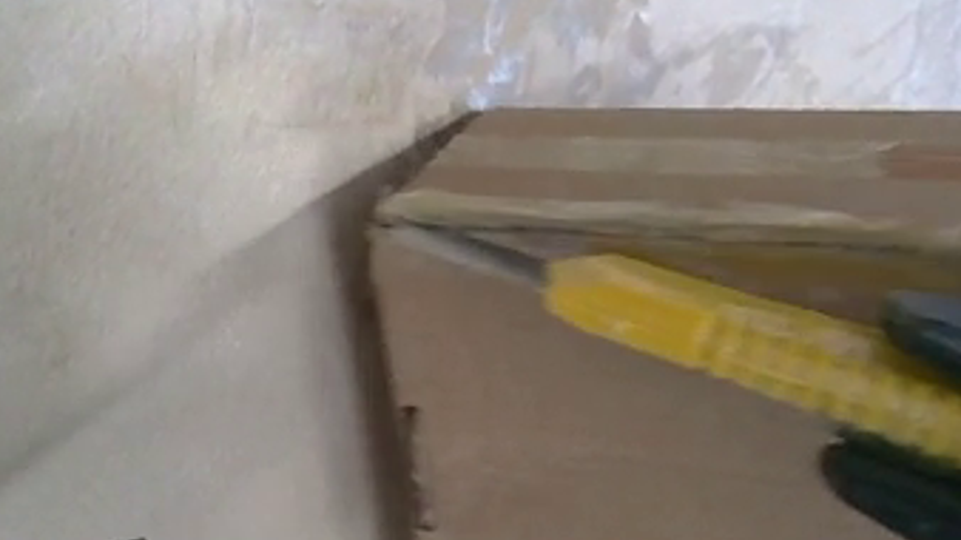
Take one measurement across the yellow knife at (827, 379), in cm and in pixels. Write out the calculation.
True size ≈ 1.3 cm
Edges: (816, 411), (849, 321)
Size in the image = √((849 - 816)² + (411 - 321)²) = 96 px
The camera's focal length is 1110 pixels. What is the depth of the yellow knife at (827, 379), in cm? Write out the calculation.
Depth = focal length × true size / size in the image = 1110 × 1.3 / 96 = 15.0 cm
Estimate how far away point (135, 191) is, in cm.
17.0
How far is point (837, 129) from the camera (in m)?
0.194
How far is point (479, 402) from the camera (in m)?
0.203
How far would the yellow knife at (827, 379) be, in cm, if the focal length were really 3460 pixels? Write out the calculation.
Depth = focal length × true size / size in the image = 3460 × 1.3 / 96 = 46.9 cm
